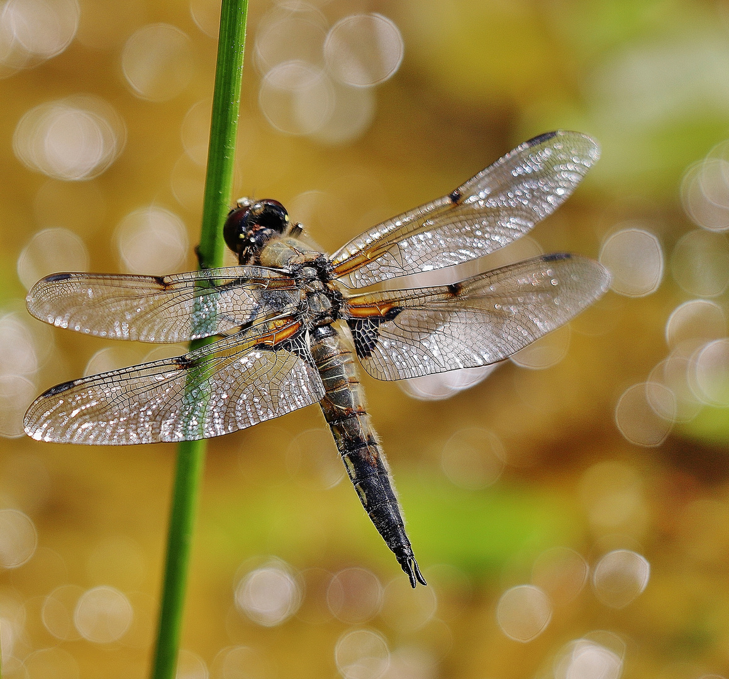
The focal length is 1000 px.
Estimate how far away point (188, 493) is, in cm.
9.3
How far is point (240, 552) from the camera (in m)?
0.16
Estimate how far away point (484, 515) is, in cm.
15.7
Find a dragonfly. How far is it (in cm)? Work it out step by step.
Location: (312, 318)
Edges: (28, 410), (601, 266)
Size in pixels = √((601 − 28)² + (410 − 266)²) = 591 px
True size ≈ 6.5 cm
Depth = focal length × true size / size in pixels = 1000 × 6.5 / 591 = 11.0 cm
